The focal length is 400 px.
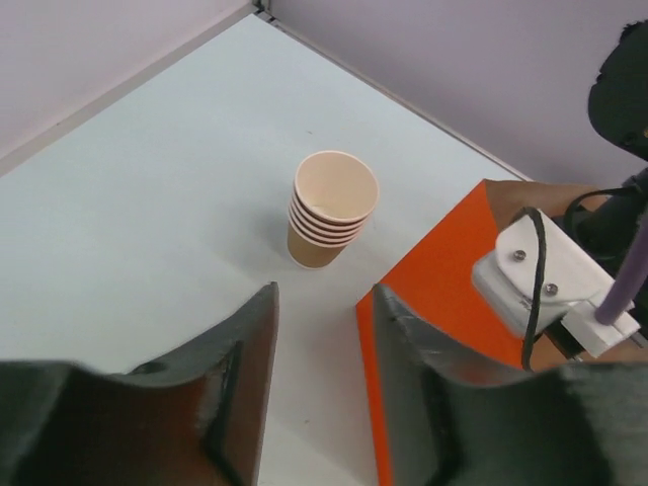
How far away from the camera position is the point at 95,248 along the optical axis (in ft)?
1.482

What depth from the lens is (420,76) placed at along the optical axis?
72.5cm

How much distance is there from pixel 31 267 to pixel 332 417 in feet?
1.198

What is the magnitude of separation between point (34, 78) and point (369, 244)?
1.495ft

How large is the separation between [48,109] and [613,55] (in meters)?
0.592

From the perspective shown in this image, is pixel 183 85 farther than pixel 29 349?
Yes

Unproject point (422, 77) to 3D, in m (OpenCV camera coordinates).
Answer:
(0.175, -0.311, 0.725)

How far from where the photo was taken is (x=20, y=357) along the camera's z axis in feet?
1.262

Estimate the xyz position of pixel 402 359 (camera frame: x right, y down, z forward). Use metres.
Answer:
(0.016, 0.025, 0.086)

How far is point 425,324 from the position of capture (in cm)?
10.3

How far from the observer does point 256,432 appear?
0.105 m

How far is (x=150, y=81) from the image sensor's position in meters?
0.588

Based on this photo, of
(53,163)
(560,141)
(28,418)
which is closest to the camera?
(28,418)

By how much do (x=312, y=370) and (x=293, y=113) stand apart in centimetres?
39.5

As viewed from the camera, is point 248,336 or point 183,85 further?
point 183,85

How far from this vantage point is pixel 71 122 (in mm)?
526

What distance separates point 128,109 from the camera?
21.82 inches
